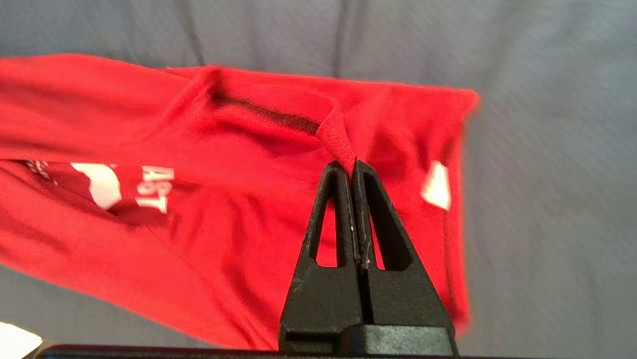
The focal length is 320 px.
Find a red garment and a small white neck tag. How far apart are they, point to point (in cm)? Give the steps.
Red garment: at (209, 235), depth ≈ 23.7 cm
Small white neck tag: at (437, 186), depth ≈ 22.5 cm
Offset in the image plane ≈ 16.7 cm
Depth offset = 23.7 − 22.5 = 1.2 cm
Distance = √(offset in the image plane² + depth offset²) = √(16.7² + 1.2²) = 16.7 cm
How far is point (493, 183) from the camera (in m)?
0.226
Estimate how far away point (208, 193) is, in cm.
24.2
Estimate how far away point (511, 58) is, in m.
0.246
